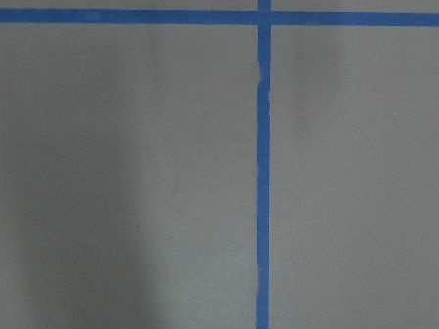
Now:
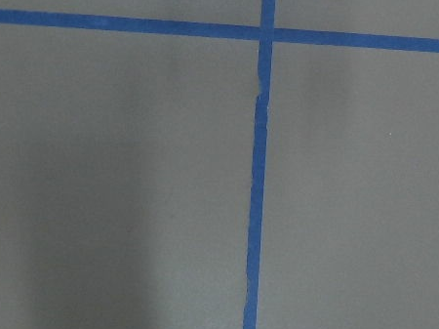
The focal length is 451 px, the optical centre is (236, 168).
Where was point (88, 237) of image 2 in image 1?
[96, 235]
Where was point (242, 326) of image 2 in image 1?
[255, 312]
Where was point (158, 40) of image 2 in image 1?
[153, 31]
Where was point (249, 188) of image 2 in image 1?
[254, 177]
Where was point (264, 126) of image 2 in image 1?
[267, 113]
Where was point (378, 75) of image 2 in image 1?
[380, 54]
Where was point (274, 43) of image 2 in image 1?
[273, 27]
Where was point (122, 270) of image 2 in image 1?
[133, 266]
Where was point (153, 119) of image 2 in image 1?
[154, 113]
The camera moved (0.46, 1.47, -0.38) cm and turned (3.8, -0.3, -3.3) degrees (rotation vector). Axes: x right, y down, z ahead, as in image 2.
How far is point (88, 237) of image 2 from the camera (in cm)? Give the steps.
Match in image 1: (96, 235)
Lens distortion: small
Corrected for the turn = (96, 235) rotated by (-3.8, 0.3, 3.3) degrees = (92, 258)
Shift in y = 258 − 237 = 21 px
Pixels from centre = 258 − 168 = 90 px
Depth = (focal length × move down − pixels from centre × move ahead) / shift = (451 × 1.47 − 90 × (-0.38)) / 21 = (662.97 − (-34.2)) / 21 = 697.17 / 21 = 33.2 cm
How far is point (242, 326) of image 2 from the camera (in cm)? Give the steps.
Match in image 1: (255, 312)
Lens distortion: small
Corrected for the turn = (255, 312) rotated by (-3.8, 0.3, 3.3) degrees = (248, 347)
Shift in y = 347 − 326 = 21 px
Pixels from centre = 347 − 168 = 179 px
Depth = (focal length × move down − pixels from centre × move ahead) / shift = (451 × 1.47 − 179 × (-0.38)) / 21 = (662.97 − (-68.02)) / 21 = 730.99 / 21 = 34.8 cm
